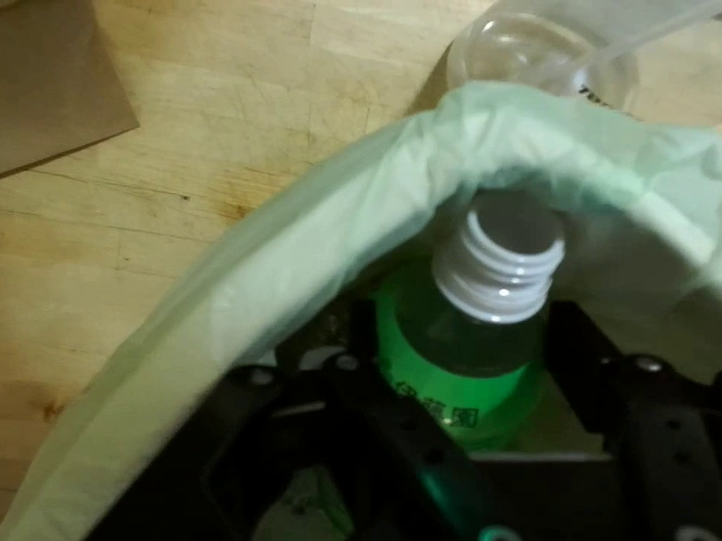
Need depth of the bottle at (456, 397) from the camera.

140 mm

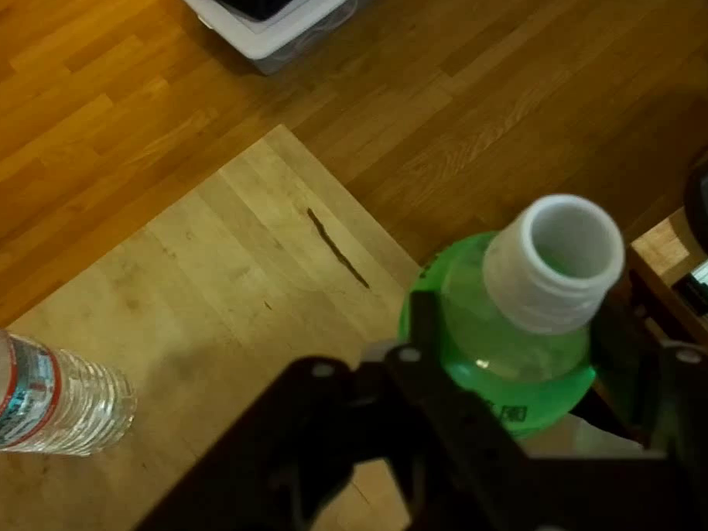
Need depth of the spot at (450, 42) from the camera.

1609 mm

